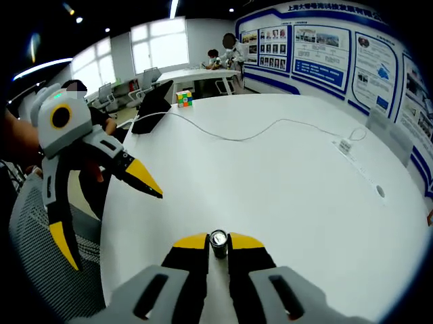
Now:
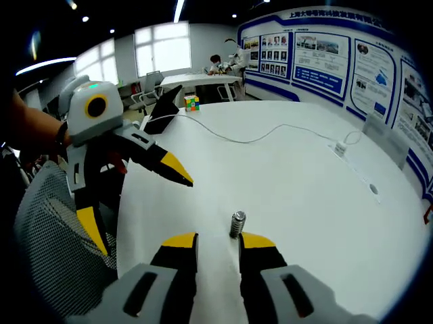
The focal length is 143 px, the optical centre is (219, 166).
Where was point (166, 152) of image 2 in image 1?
[132, 159]
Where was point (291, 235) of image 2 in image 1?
[288, 253]
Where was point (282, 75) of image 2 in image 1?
[281, 69]
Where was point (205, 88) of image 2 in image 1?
[203, 82]
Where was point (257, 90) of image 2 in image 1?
[256, 84]
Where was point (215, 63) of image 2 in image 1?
[212, 57]
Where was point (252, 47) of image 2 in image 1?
[251, 41]
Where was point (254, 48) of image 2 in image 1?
[252, 42]
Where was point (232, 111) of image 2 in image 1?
[227, 106]
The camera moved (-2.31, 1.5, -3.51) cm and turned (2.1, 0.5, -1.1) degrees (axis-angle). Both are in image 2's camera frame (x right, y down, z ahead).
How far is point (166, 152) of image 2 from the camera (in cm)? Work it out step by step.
In image 1: (132, 159)
Lens distortion: too large to triangulate
Depth ~ 16.1 cm
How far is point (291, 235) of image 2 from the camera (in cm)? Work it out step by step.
In image 1: (288, 253)
Lens distortion: too large to triangulate
Depth ~ 17.4 cm
